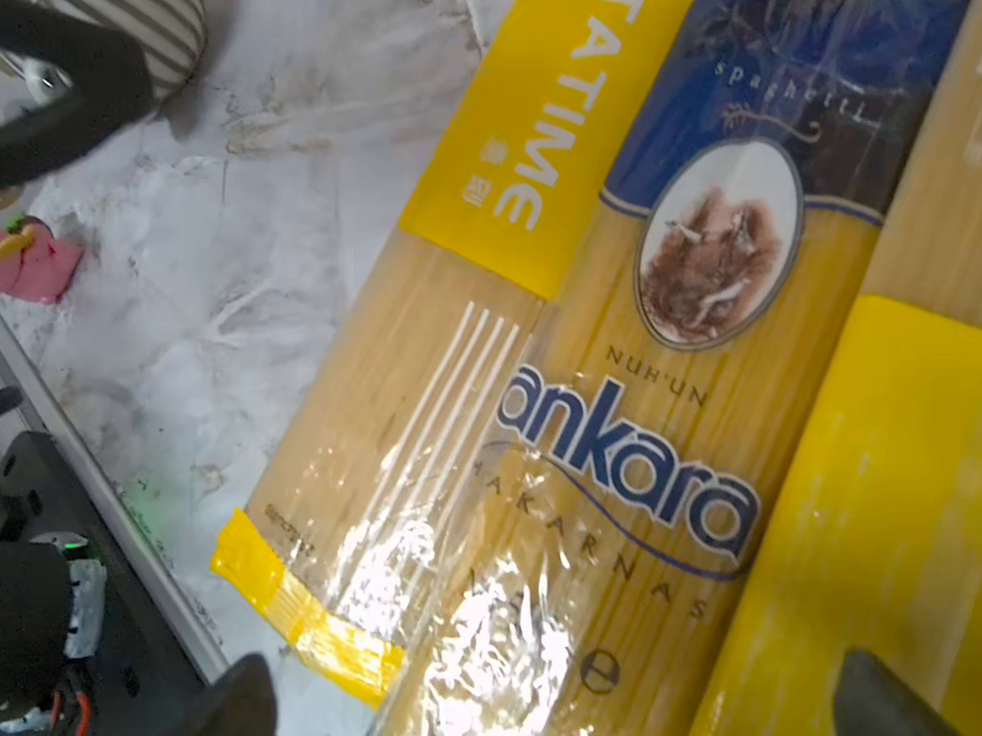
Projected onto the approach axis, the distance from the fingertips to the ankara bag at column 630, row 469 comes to 62 mm.
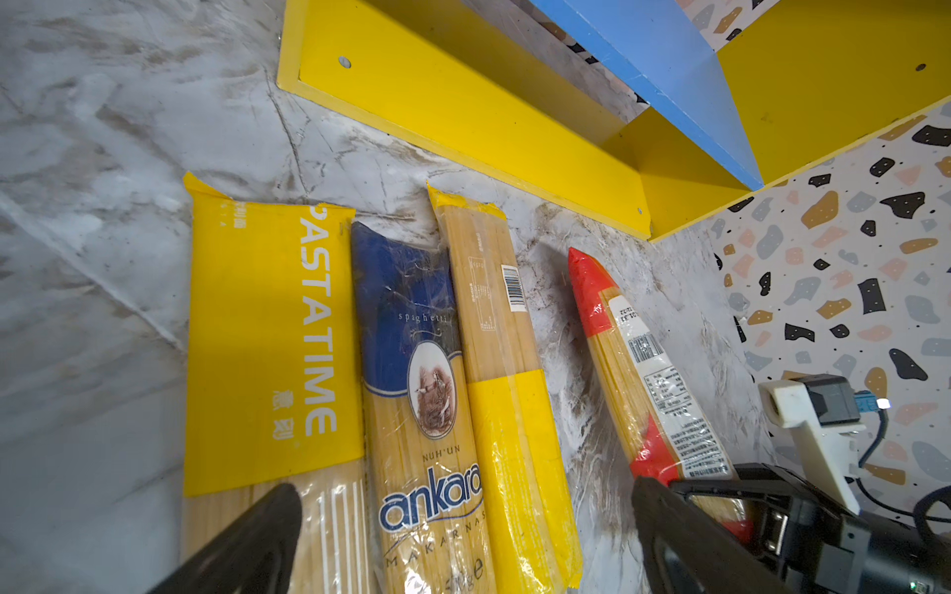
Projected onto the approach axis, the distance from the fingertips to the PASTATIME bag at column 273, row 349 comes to 83 mm.
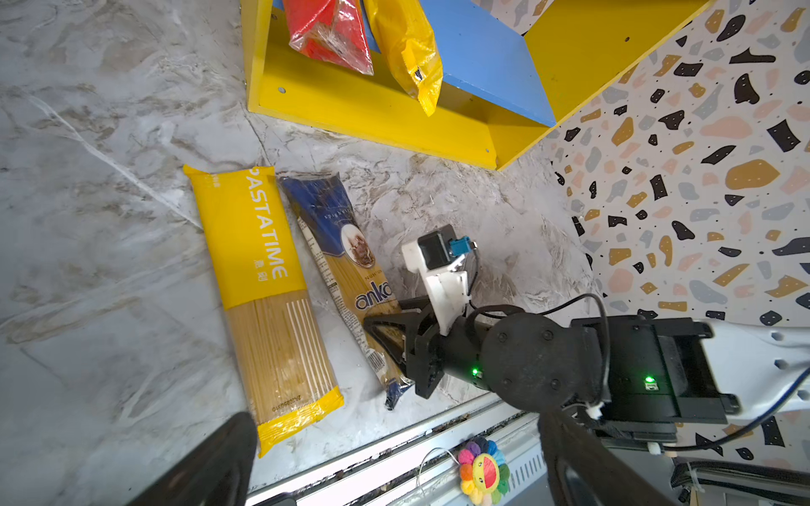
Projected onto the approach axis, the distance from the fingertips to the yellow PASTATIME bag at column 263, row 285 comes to 192 mm.
